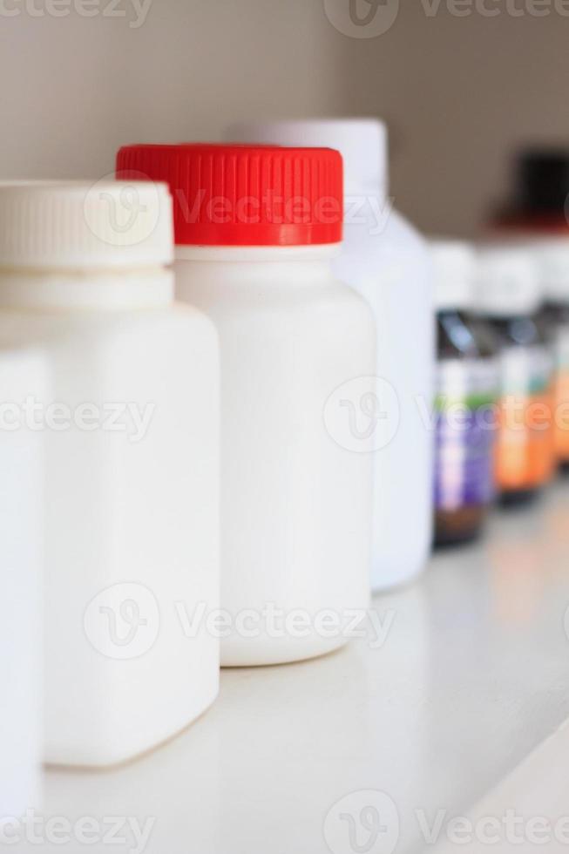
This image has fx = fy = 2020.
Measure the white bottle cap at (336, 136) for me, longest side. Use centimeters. Approx. 3.7 cm.
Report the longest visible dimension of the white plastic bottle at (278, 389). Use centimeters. Approx. 10.3 cm.
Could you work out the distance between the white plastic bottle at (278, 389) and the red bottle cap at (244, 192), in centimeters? Approx. 4.0 cm.
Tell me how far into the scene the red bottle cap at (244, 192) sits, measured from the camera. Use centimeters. Approx. 40.0 cm.
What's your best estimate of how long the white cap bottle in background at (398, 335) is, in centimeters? Approx. 10.7 cm.
